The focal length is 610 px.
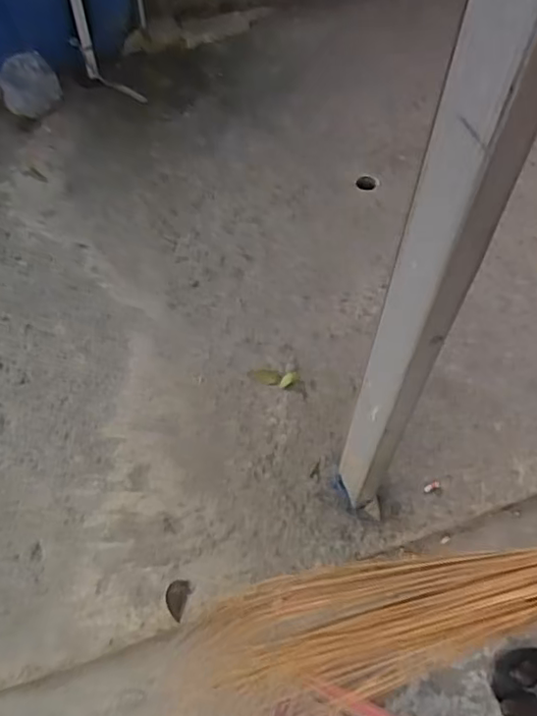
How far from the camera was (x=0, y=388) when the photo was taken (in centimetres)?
119.0

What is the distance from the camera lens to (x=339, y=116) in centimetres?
166.0

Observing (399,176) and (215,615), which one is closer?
(215,615)

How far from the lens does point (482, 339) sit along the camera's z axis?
1.262m

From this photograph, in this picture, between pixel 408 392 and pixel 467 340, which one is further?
pixel 467 340

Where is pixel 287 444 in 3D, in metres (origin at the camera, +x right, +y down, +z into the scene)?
(0.034, 0.159, 1.117)

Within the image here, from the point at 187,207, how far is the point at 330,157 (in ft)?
1.379

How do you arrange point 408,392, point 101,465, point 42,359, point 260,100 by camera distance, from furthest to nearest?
point 260,100, point 42,359, point 101,465, point 408,392

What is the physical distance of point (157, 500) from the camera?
106.3 cm

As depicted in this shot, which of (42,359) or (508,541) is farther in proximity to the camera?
(42,359)

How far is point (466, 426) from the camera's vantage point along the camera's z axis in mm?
1143

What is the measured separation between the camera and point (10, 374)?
3.966 feet

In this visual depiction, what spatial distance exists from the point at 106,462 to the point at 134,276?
0.449 metres

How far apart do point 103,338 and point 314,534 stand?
59.1cm

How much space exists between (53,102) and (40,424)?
979mm

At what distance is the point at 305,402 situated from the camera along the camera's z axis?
116.7cm

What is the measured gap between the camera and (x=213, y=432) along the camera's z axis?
44.58 inches

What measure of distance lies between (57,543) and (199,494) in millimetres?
252

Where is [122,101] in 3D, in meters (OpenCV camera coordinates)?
(-0.410, -0.717, 1.709)

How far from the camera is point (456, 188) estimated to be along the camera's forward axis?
0.498m

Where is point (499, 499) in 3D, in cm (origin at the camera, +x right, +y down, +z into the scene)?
(40.7, 24.9, 107.2)

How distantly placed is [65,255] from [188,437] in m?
0.565

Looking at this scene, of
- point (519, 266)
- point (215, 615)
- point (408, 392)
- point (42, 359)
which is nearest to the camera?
point (408, 392)
